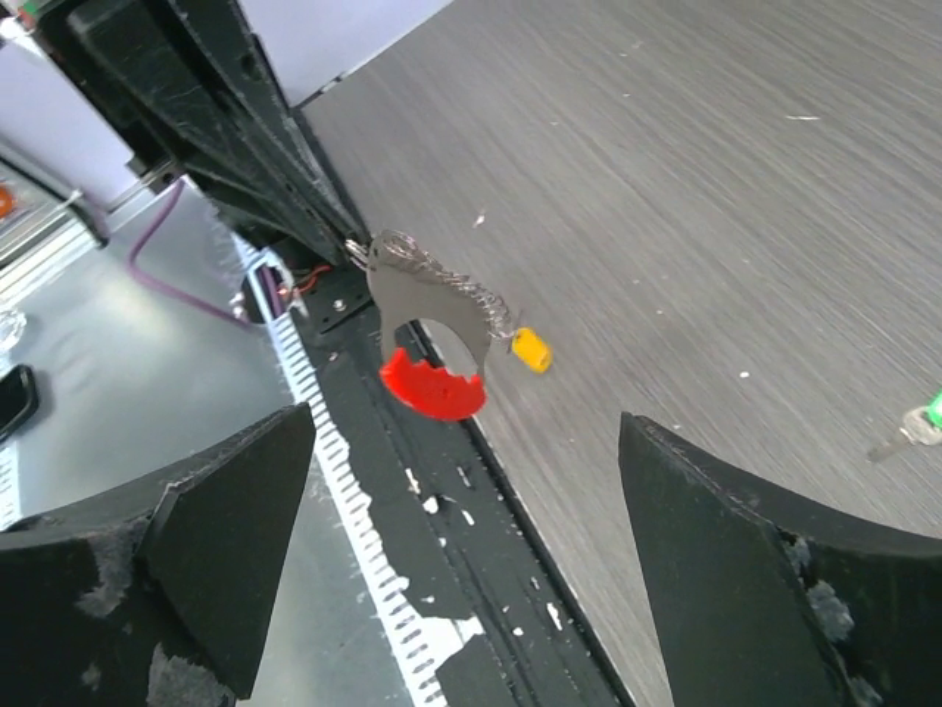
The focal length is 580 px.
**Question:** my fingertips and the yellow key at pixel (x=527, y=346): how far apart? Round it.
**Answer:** I'd put it at 32 cm.

